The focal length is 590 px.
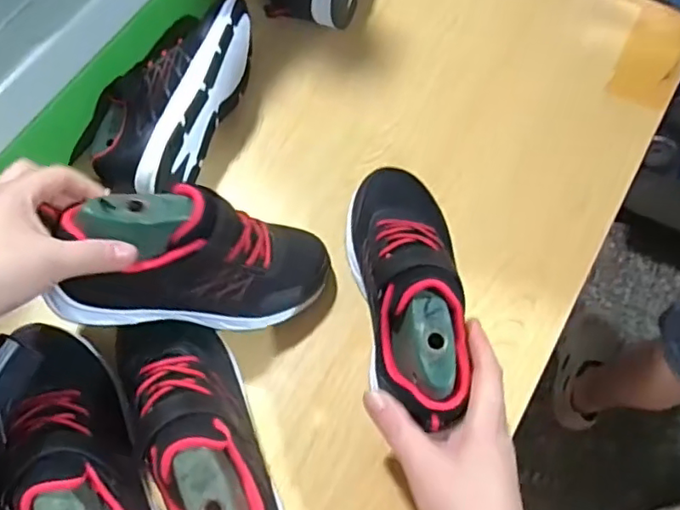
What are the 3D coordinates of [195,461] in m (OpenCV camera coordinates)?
(-0.092, 0.130, 0.362)

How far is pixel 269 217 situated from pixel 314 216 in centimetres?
4.2

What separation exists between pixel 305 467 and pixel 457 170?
310mm

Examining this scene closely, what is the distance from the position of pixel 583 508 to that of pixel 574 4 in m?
0.902

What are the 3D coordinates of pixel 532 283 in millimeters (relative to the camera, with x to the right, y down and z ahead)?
(164, 24, 537)

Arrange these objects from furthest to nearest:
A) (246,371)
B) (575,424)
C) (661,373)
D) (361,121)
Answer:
(575,424)
(661,373)
(361,121)
(246,371)

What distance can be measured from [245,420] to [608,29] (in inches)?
22.04

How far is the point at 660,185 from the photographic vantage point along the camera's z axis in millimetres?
1210

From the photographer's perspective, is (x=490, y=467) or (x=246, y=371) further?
(x=246, y=371)

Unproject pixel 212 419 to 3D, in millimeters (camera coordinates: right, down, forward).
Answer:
(-86, 110, 386)

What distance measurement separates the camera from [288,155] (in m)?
0.589

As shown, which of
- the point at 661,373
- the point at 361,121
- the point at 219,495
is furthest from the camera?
the point at 661,373

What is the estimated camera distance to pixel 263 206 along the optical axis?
56.0 cm

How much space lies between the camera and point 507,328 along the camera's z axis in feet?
1.707

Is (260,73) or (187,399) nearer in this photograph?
(187,399)

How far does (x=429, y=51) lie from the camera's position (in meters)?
0.651

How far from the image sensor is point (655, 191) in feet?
3.992

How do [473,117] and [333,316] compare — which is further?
[473,117]

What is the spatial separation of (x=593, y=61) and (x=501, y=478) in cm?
46.0

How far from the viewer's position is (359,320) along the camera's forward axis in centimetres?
51.7

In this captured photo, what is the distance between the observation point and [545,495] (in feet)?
3.805

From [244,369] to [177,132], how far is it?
214 millimetres

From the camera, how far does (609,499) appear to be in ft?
3.925
